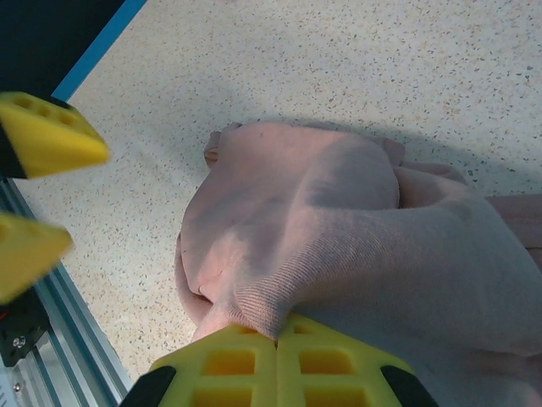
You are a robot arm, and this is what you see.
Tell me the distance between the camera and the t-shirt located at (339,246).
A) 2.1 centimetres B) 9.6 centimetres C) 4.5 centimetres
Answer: B
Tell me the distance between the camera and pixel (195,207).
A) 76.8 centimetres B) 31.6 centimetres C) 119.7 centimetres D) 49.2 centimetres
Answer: B
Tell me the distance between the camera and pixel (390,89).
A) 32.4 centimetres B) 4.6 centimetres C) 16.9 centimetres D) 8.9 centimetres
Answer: A
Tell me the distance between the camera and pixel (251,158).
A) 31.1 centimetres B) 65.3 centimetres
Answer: A
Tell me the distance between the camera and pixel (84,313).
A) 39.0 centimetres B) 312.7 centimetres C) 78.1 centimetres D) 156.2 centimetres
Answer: A
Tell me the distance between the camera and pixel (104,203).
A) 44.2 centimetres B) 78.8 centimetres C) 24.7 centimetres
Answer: A
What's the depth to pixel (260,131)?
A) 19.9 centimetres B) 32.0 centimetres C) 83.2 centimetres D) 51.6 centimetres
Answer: B
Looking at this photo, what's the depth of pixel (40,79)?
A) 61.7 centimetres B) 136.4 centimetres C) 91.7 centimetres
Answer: A
